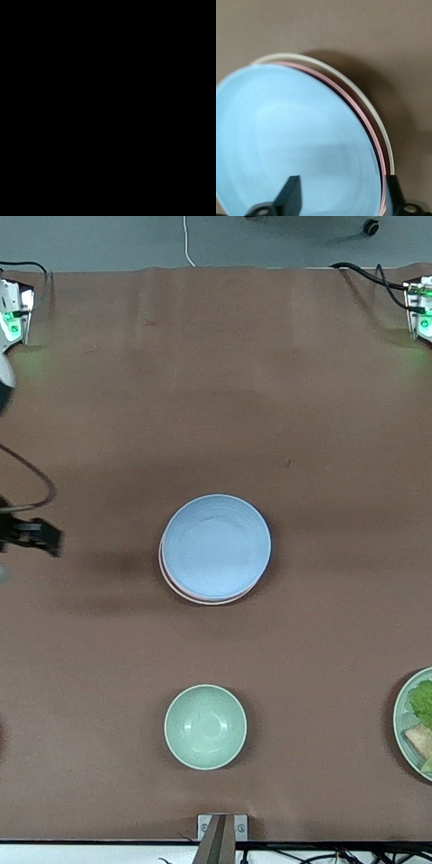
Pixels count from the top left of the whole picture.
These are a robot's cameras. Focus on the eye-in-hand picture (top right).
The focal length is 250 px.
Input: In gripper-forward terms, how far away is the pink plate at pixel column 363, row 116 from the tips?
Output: Approx. 22 mm.
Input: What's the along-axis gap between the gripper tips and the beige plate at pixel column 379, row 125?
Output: Roughly 32 mm.
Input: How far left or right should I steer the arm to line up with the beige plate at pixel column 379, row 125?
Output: From here, 27 mm to the right.
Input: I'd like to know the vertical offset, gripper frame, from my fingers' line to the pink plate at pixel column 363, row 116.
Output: Offset is 44 mm up.
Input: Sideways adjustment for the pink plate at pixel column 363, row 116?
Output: 15 mm to the right to line up with the pink plate at pixel column 363, row 116.
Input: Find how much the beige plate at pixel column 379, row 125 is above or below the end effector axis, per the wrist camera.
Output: Shift 34 mm up to line up.
